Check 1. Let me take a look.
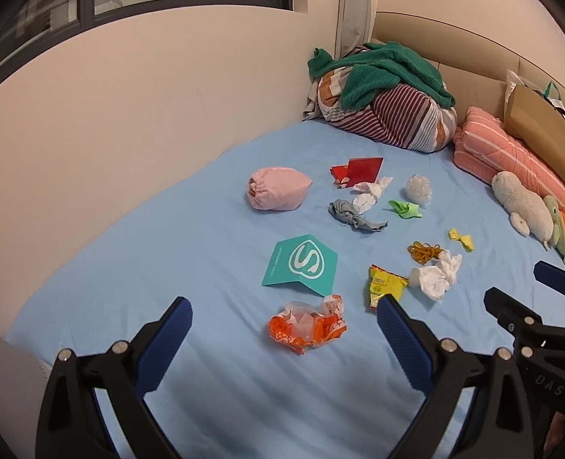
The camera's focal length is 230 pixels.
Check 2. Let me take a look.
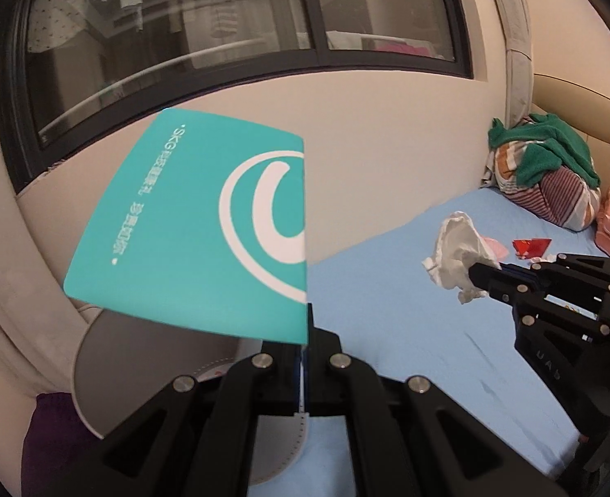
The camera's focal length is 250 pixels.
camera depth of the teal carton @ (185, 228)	2.5in
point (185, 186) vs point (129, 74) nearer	point (185, 186)
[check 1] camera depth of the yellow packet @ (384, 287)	11.9in
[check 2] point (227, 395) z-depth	2.4in
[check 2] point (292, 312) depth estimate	2.5in
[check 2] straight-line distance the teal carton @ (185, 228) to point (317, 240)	24.1in
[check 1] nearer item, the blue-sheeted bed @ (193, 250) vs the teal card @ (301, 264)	the teal card
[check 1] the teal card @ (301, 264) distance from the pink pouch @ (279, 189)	6.2in
